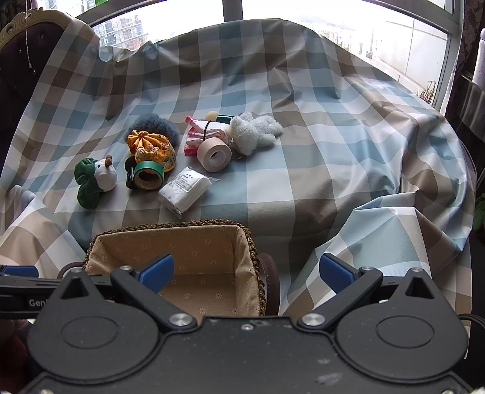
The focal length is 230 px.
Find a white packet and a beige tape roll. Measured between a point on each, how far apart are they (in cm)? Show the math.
White packet: at (189, 185), depth ≈ 29.3 cm
Beige tape roll: at (212, 152), depth ≈ 32.2 cm
Gap across the image ≈ 5.6 cm
Depth gap = 32.2 - 29.3 = 2.9 cm
Straight-line distance = √(gap across the image² + depth gap²) = √(5.6² + 2.9²) = 6.3 cm
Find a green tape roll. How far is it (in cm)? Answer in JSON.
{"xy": [148, 173], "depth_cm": 32.1}
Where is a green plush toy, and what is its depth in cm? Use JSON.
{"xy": [96, 177], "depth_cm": 29.8}
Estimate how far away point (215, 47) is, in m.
0.537
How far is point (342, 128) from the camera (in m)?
0.416
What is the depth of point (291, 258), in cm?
31.9
